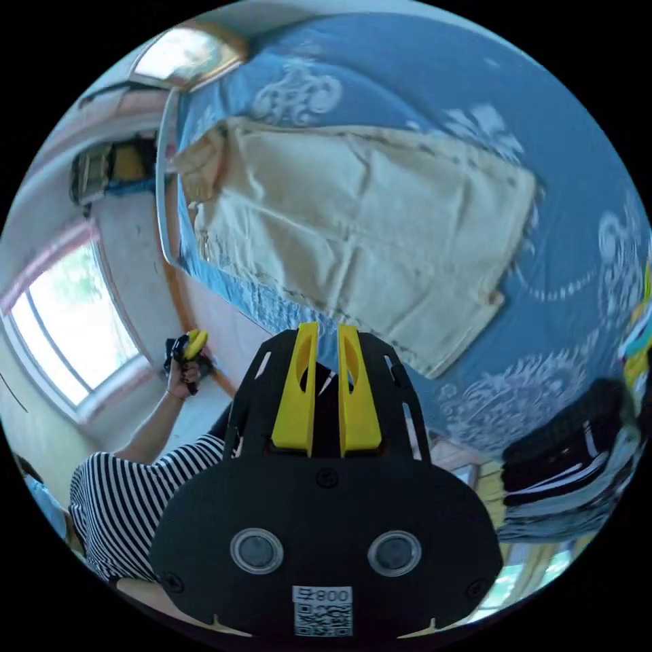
Is the spot at pixel (349,466) at less than 7.9 cm from the camera?
Answer:
Yes.
